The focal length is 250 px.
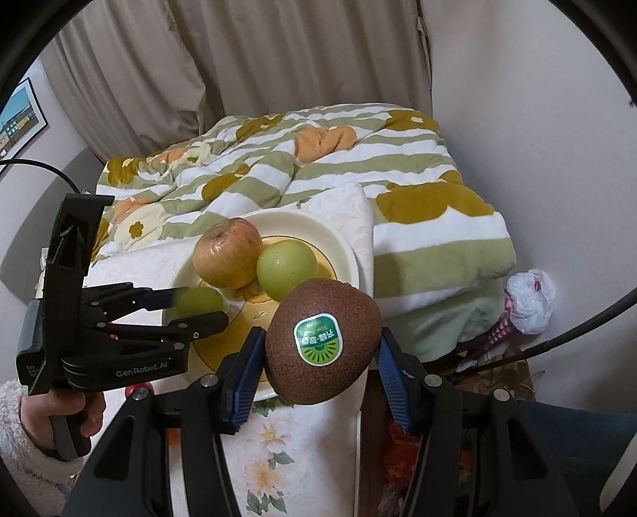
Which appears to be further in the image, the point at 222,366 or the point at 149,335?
the point at 149,335

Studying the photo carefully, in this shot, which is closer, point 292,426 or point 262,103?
point 292,426

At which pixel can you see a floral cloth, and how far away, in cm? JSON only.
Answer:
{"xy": [274, 446], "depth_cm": 16.1}

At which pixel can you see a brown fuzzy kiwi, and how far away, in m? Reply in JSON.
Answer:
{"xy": [322, 334], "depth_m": 0.093}

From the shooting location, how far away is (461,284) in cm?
36.1

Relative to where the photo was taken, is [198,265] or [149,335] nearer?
[149,335]

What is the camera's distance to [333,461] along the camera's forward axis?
0.140 meters

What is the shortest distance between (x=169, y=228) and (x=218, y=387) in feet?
2.517

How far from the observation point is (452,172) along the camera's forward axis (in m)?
0.493

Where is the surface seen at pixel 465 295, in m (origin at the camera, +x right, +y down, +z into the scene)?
(0.281, 0.046, 0.407)

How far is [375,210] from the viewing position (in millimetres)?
440

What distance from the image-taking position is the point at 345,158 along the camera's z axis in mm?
687

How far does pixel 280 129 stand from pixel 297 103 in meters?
0.387

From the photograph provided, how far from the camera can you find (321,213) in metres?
0.291

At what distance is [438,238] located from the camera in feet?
1.189

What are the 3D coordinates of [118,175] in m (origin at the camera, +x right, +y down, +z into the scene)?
(-0.986, -0.471, 0.828)

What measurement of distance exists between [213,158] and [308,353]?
1074 millimetres

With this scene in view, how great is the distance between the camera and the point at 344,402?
0.163 m

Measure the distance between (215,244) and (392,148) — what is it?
0.650m
